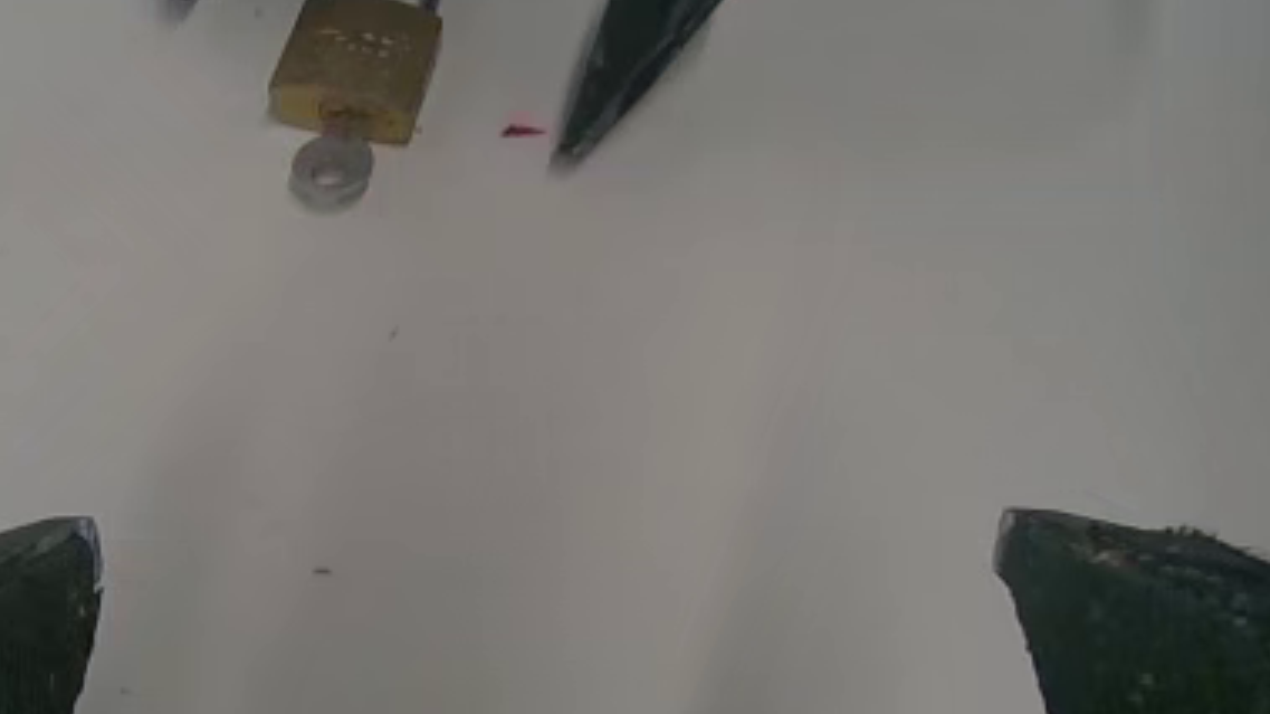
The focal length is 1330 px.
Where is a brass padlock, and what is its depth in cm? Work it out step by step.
Position in the image: (356, 65)
Endpoints: (299, 19), (433, 64)
Size in the image = √((433 - 299)² + (64 - 19)²) = 141 px
Physical size ≈ 2.2 cm
Depth = focal length × physical size / size in the image = 1330 × 2.2 / 141 = 20.8 cm
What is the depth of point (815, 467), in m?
0.18
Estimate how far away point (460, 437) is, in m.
0.18
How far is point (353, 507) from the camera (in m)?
0.17
